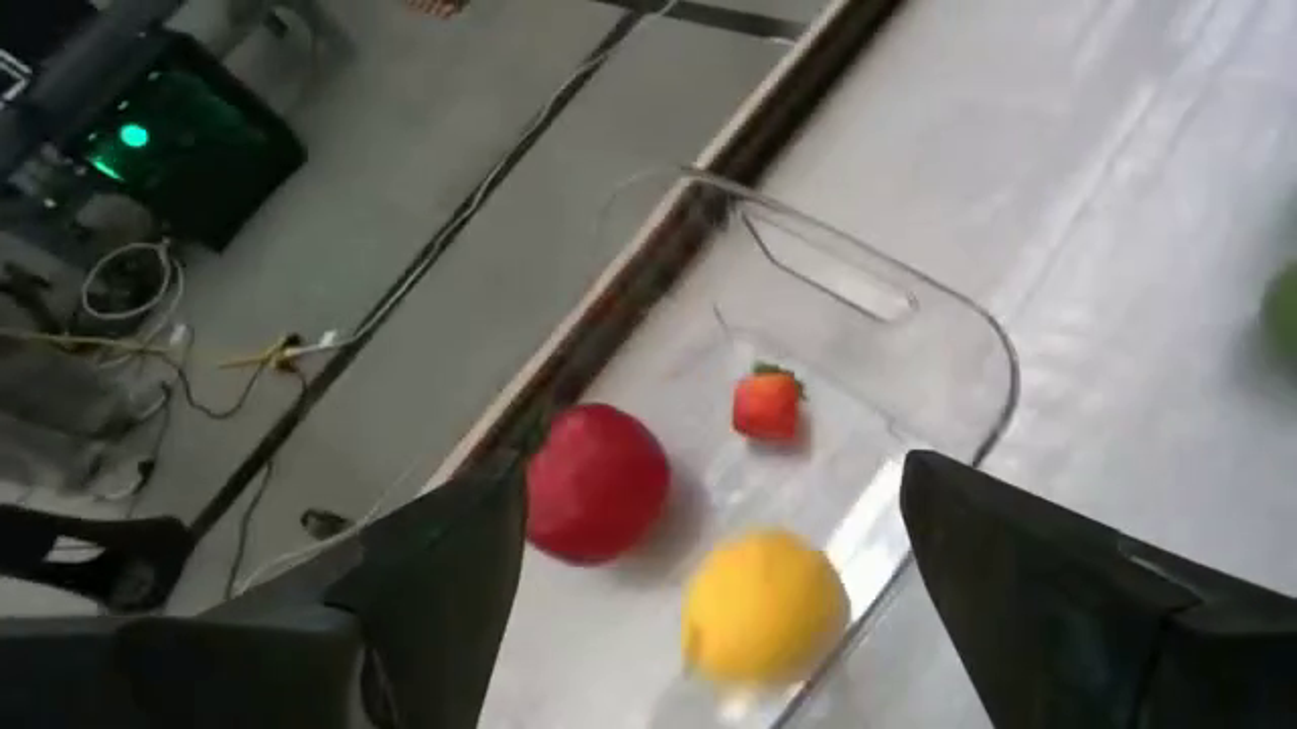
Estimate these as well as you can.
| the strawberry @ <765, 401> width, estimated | 3 cm. |
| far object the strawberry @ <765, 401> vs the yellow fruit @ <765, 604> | The strawberry. |
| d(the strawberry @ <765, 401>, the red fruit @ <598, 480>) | 9 cm. |
